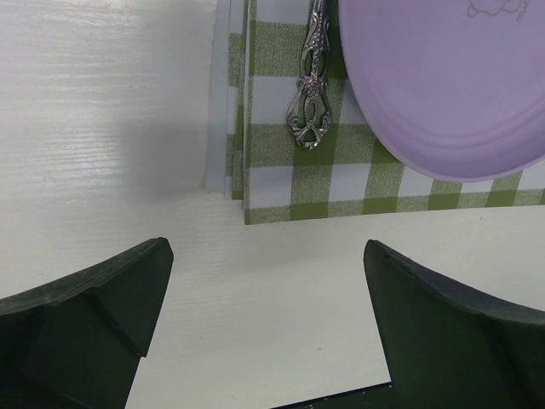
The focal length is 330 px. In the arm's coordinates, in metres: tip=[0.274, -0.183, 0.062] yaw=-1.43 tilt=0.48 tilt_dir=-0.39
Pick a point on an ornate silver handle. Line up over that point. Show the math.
Ornate silver handle: pixel (312, 80)
Spot straight below the gripper: (247, 197)
Gap right in the picture ≈ 0.036 m
Gap up in the picture ≈ 0.063 m
Picture right, in the arm's axes = (cos(yaw), sin(yaw)) = (cos(-1.43), sin(-1.43)) = (0.140, -0.990)
Picture up, in the arm's axes = (-sin(yaw), cos(yaw)) = (0.990, 0.140)
Move = gap right × picture right + gap up × picture up = 0.036 × (0.140, -0.990) + 0.063 × (0.990, 0.140) = (0.067, -0.027) m
New position = tip + move = (0.274, -0.183) + (0.067, -0.027) = (0.341, -0.210) m
Length of the move = √(0.067² + (-0.027)²) = 0.072 m
Lined up to begin with (within 0.02 m)? 0.072 ≥ 0.02, so no
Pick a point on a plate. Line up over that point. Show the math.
Plate: pixel (447, 74)
Spot straight below the gripper: (247, 197)
Gap right in the picture ≈ 0.113 m
Gap up in the picture ≈ 0.065 m
Picture right, in the arm's axes = (cos(yaw), sin(yaw)) = (cos(-1.43), sin(-1.43)) = (0.140, -0.990)
Picture up, in the arm's axes = (-sin(yaw), cos(yaw)) = (0.990, 0.140)
Move = gap right × picture right + gap up × picture up = 0.113 × (0.140, -0.990) + 0.065 × (0.990, 0.140) = (0.080, -0.103) m
New position = tip + move = (0.274, -0.183) + (0.080, -0.103) = (0.354, -0.286) m
Length of the move = √(0.080² + (-0.103)²) = 0.130 m
Lined up to begin with (within 0.02 m)? 0.130 ≥ 0.02, so no
